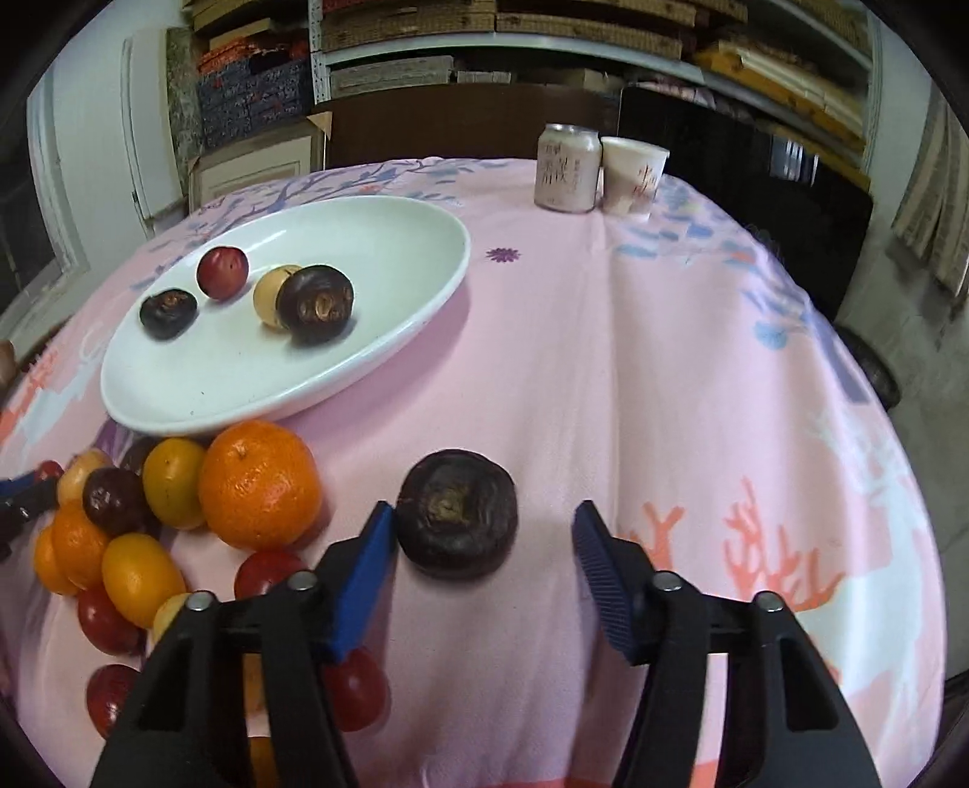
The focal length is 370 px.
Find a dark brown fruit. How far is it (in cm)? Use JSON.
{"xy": [458, 513], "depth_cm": 10.6}
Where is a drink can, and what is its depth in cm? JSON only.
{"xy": [567, 169], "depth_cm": 29.8}
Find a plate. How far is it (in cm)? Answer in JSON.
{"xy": [241, 411], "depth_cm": 11.4}
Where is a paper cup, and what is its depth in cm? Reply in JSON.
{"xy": [633, 175], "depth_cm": 29.2}
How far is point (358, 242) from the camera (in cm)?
25.5
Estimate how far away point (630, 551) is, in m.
0.09
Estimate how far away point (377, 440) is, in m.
0.15
